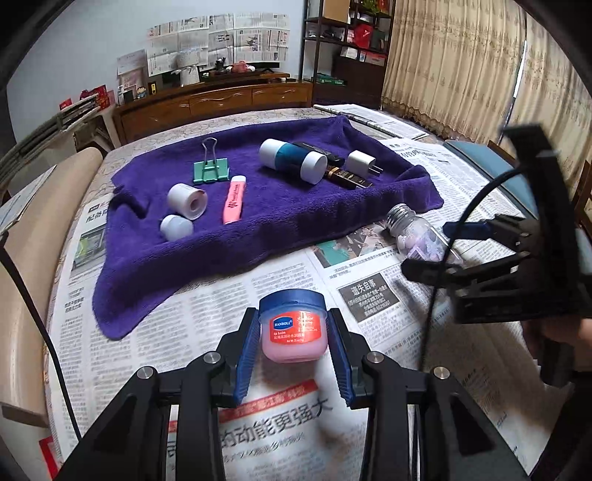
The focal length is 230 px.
Q: how much further back is the newspaper-covered tabletop located at (207, 326) compared to the lip balm jar located at (293, 326)
(in inches)
A: 1.5 in.
Q: Could you estimate how far the purple towel located at (229, 237) is from the camera, in inches?
A: 6.0 in.
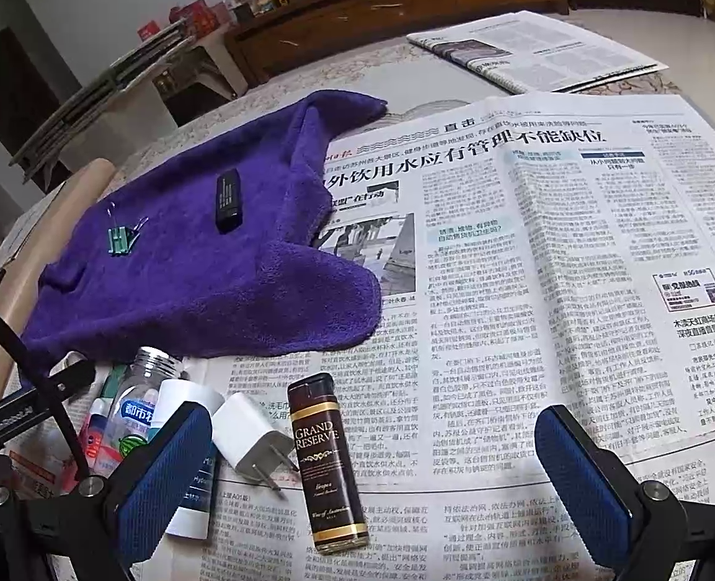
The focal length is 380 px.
Q: how much further back is the towel located at (218, 271) compared to the white charger plug located at (252, 441)
(in inches)
A: 4.3 in.
Q: Could you estimate how far the surface at (433, 229) is from the camera, in inches?
A: 8.5 in.
